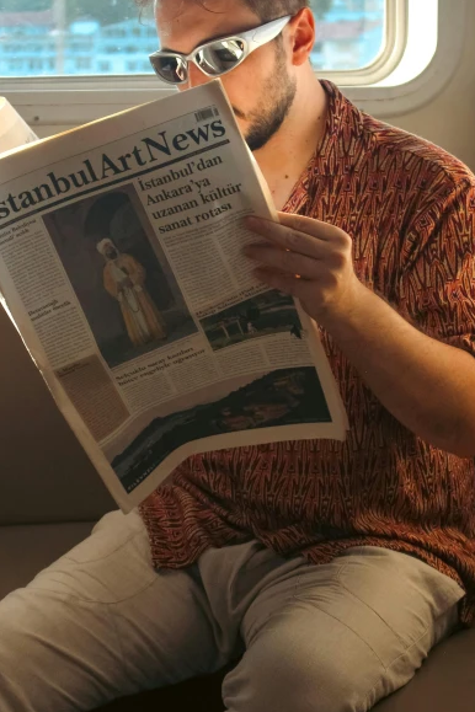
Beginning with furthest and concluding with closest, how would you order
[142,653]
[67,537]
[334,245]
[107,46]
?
[107,46], [67,537], [142,653], [334,245]

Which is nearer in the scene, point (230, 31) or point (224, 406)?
point (224, 406)

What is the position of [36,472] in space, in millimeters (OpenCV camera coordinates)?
(-425, 247, 2126)

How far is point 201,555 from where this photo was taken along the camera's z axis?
5.03ft

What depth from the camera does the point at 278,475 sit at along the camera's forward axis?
4.91ft

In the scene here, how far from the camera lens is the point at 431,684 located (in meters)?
1.31

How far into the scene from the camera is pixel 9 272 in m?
1.23

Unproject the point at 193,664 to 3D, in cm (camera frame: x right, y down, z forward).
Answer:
(-6, 46, 149)

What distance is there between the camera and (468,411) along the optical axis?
1.31 meters

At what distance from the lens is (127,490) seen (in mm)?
1328

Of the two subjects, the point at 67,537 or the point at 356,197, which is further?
the point at 67,537

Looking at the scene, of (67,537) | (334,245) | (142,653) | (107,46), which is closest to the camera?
(334,245)

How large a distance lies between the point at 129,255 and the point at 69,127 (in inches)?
46.9

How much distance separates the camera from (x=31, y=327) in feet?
4.10

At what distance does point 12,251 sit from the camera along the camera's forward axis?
1221 mm

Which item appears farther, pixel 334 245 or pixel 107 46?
pixel 107 46

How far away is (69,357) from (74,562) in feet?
1.43

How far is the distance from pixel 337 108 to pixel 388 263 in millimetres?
285

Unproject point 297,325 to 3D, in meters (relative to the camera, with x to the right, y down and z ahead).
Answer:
(0.07, -0.04, 1.25)

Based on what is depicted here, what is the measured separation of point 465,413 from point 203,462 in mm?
454

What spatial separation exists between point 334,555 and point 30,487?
901 mm

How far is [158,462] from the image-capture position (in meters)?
1.35

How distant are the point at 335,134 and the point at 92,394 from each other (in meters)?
0.58
